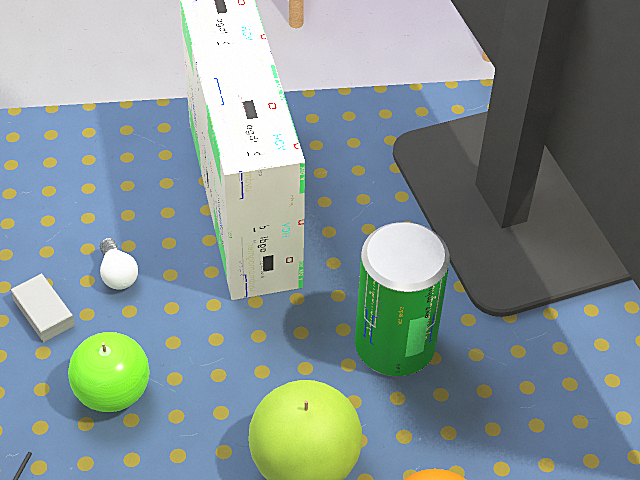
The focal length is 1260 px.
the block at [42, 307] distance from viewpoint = 102.7 cm
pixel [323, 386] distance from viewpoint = 92.1 cm
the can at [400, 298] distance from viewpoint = 92.5 cm
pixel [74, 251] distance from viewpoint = 108.5 cm
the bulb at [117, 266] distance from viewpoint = 103.8 cm
